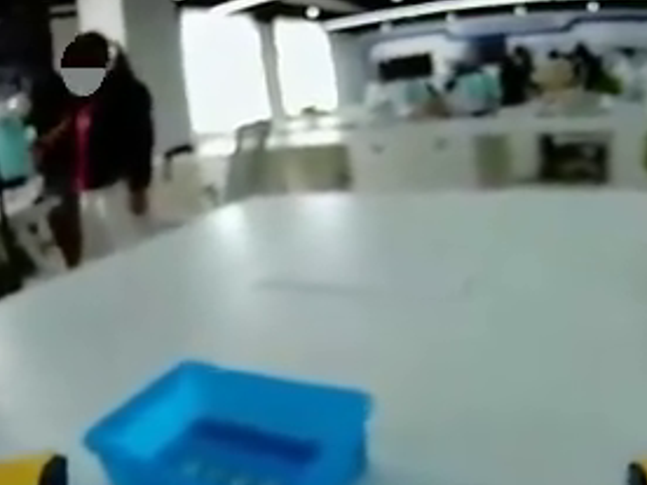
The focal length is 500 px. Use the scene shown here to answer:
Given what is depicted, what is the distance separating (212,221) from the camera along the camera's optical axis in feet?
3.981

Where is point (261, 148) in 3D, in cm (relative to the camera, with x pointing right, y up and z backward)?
(-27.4, 40.9, -214.8)

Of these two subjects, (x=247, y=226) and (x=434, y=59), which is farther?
(x=434, y=59)

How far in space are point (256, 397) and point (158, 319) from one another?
1.034ft

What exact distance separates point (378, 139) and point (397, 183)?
0.280 m

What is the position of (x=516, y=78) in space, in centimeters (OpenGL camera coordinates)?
(193.7, 164.2, -453.9)

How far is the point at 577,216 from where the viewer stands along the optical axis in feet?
2.702

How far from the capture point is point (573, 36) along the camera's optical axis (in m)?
4.468

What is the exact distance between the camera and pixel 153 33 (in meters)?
3.782

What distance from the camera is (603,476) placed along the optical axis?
26.3 cm

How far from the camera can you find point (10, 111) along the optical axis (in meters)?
1.752

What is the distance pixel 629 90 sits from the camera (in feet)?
13.388

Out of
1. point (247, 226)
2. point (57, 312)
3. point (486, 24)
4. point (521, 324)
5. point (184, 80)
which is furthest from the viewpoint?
point (486, 24)

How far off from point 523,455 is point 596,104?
4467mm

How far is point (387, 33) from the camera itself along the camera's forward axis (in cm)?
479.2

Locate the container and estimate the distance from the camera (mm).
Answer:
(233, 458), 344 mm

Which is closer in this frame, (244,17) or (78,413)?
(78,413)

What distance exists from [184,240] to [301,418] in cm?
78.3
